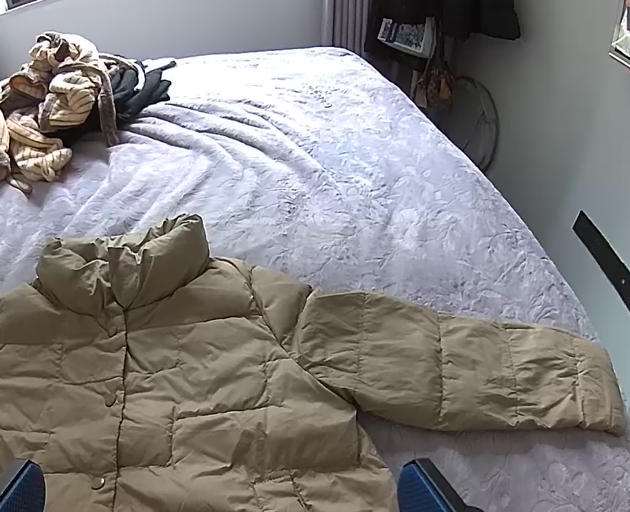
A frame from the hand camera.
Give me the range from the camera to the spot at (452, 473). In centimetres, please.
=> The distance from the camera to the spot at (452, 473) is 39 cm.
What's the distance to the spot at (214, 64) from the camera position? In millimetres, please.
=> Measured from the camera, the spot at (214, 64) is 1300 mm away.
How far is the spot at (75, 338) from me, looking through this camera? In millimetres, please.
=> Along the camera's viewing axis, the spot at (75, 338) is 459 mm out.
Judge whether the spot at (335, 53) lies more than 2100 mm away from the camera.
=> Nope.
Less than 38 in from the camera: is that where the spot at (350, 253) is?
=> Yep.
